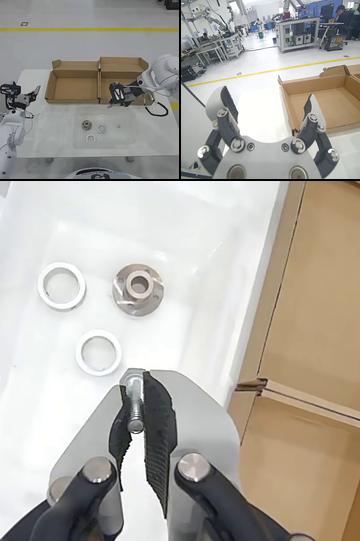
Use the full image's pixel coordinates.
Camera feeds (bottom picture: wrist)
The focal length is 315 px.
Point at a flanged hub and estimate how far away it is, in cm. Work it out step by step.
Position in the image: (136, 289)
Endpoints: (114, 277), (159, 302)
Span in pixels = √((159 - 114)² + (302 - 277)²) = 51 px
Physical span ≈ 5.5 cm
Distance from the camera = focal length × physical span / span in pixels = 315 × 5.5 / 51 = 34.0 cm
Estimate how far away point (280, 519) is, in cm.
38.3
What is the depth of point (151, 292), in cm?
33.2
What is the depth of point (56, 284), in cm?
33.8
